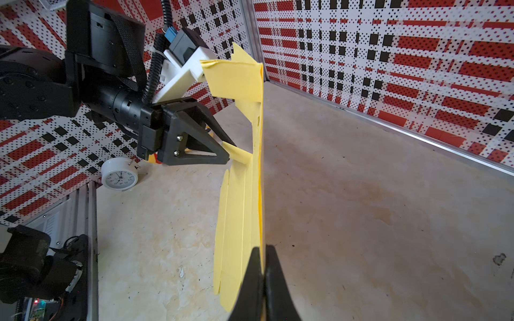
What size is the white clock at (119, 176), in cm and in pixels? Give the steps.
Physical span ≈ 9.7 cm
Edges: (119, 157), (119, 190)
Span in pixels = 190 - 157 = 33 px
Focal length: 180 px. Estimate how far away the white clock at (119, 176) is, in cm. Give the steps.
Distance from the camera = focal length · physical span / span in pixels = 180 · 9.7 / 33 = 52.9 cm
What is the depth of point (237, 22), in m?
0.66
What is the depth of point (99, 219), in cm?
48.4
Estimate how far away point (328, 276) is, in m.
0.29
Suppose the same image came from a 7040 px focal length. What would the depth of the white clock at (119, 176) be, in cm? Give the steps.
Distance from the camera = focal length · physical span / span in pixels = 7040 · 9.7 / 33 = 2069.3 cm
